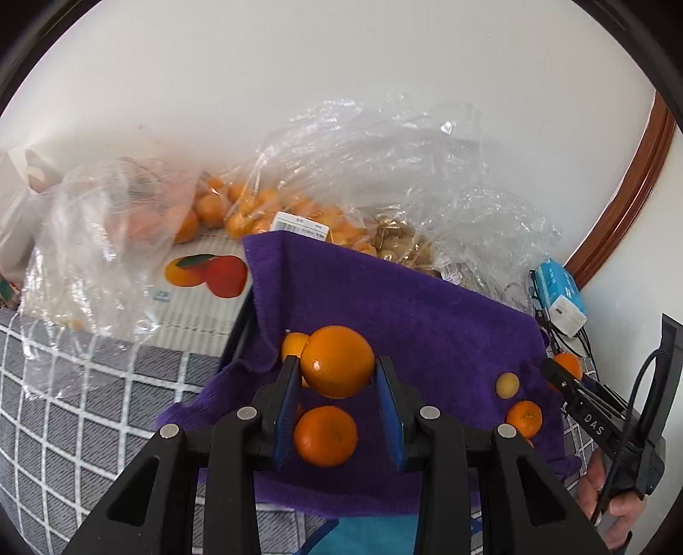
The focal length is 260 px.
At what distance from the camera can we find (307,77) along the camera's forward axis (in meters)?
0.216

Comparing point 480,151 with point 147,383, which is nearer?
point 147,383

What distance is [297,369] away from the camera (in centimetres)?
10.7

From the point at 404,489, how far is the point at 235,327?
0.548 ft

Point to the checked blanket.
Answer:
[85,384]

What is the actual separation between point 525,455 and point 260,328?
17.1cm

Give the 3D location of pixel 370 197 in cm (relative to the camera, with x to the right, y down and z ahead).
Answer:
(3.8, -11.3, 28.6)

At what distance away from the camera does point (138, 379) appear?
0.141 metres

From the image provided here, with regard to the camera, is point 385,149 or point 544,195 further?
point 544,195

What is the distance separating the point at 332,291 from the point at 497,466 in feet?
0.661

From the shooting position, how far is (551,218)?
0.364 m

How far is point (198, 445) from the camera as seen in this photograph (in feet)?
0.208

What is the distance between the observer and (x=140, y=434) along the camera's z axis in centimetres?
12.1

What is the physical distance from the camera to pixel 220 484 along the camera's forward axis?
0.047 m

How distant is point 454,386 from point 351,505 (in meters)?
0.149

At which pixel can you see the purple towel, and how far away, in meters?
[427,325], 0.256 meters

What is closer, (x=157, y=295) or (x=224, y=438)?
(x=224, y=438)

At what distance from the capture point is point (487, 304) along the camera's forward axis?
26.1 cm

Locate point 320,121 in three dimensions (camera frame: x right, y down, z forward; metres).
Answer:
(-0.016, -0.173, 0.217)

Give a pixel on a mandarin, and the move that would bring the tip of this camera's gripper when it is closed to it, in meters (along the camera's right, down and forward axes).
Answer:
(325, 436), offset (-0.007, 0.045, 0.005)
